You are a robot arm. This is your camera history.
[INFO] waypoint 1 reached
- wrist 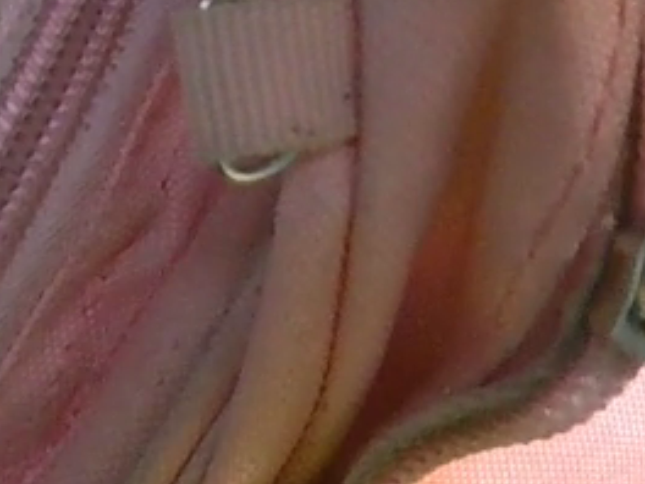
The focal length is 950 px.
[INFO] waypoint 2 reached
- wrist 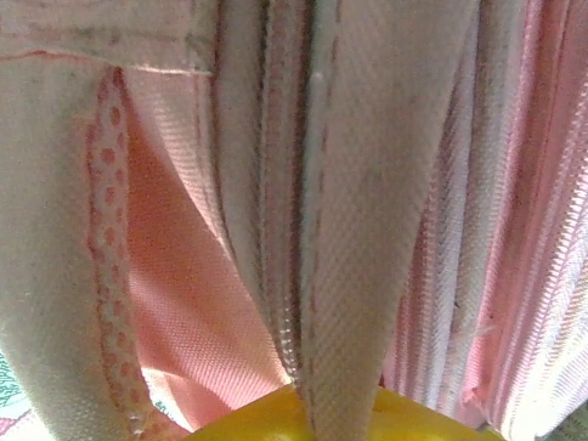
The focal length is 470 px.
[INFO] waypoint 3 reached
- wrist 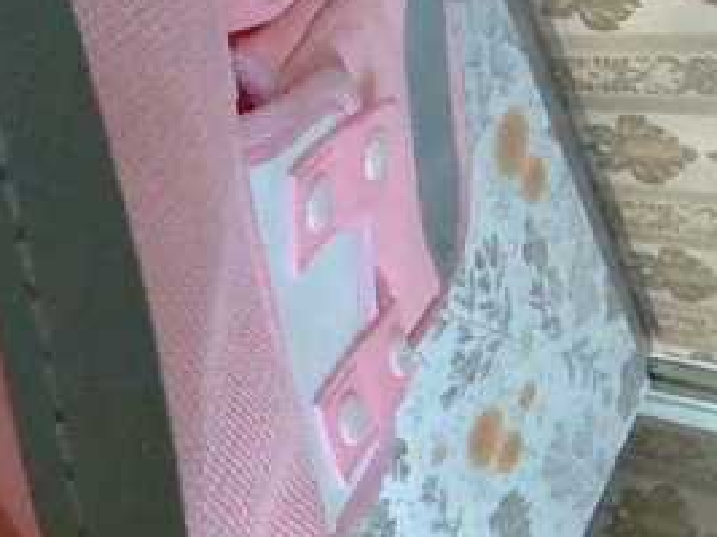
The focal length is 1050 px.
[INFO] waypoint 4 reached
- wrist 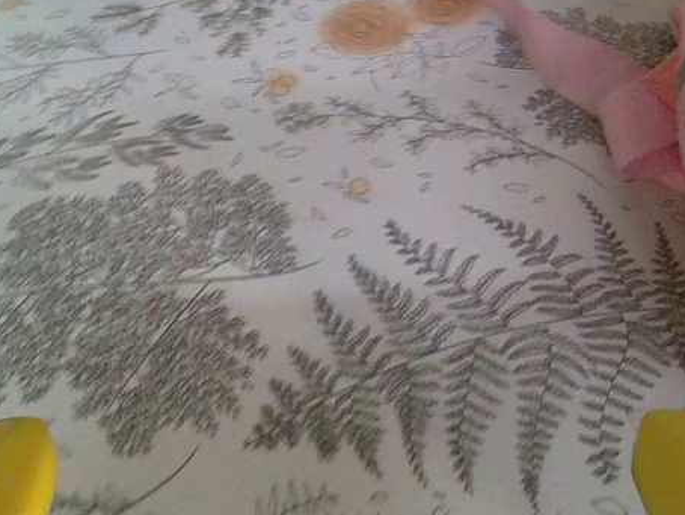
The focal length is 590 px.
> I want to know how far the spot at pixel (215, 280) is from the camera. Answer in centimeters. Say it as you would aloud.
twenty centimetres
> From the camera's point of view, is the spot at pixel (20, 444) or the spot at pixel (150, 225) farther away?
the spot at pixel (150, 225)
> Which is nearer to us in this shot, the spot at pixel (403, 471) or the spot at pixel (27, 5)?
the spot at pixel (403, 471)
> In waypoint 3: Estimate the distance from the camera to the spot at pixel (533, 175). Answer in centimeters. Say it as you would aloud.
sixty-six centimetres
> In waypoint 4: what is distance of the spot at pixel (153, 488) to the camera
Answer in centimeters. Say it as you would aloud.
seventeen centimetres
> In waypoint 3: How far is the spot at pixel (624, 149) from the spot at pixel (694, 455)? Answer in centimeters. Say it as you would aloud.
thirty-one centimetres
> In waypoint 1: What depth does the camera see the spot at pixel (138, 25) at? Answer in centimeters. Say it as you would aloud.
nine centimetres
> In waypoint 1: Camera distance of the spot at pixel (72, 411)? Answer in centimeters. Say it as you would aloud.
nine centimetres
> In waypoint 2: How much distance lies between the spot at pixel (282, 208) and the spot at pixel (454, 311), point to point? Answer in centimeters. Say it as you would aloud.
five centimetres
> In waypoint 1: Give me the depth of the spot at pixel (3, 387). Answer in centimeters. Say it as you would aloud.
nine centimetres
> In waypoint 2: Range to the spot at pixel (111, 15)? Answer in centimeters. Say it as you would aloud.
eight centimetres
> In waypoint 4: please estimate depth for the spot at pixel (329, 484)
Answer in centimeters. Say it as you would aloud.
seventeen centimetres
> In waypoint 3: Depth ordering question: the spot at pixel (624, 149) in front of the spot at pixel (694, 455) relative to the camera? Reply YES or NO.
YES
